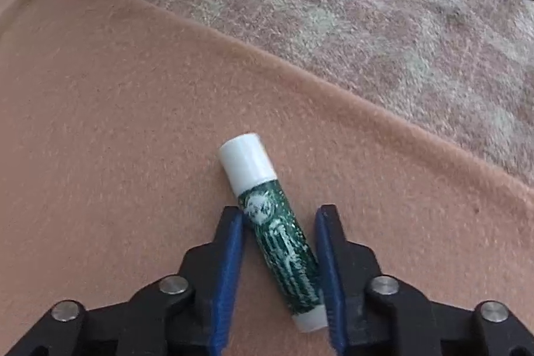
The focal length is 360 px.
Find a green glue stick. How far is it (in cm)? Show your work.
Position in the image: (281, 239)
Opposite edges: (257, 242), (298, 224)
Apparent span = √((298 − 257)² + (242 − 224)²) = 45 px
Actual span ≈ 1.5 cm
Depth = focal length × actual span ÷ apparent span = 360 × 1.5 ÷ 45 = 12.0 cm
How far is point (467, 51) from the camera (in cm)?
15.1
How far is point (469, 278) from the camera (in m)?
0.117
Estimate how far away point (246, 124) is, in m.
0.141
